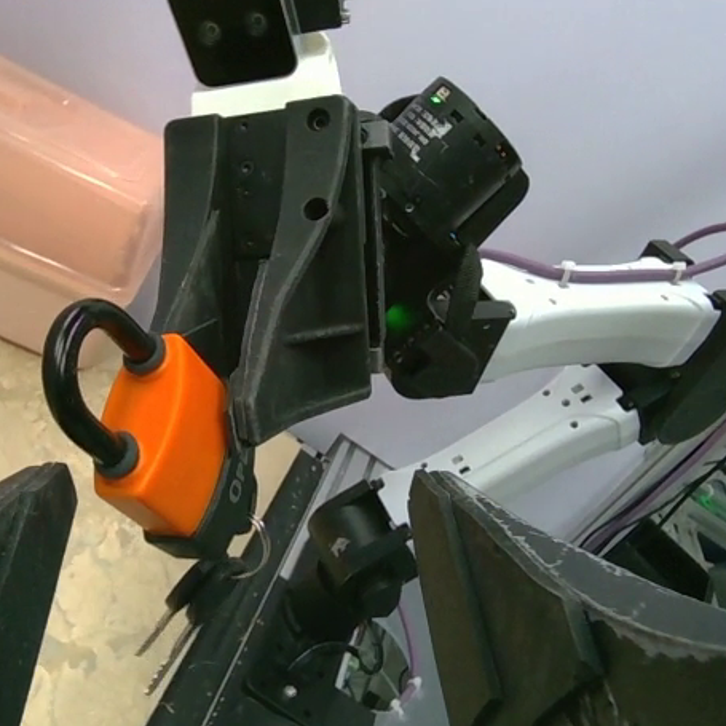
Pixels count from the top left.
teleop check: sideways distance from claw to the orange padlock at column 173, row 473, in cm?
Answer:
left 1.5 cm
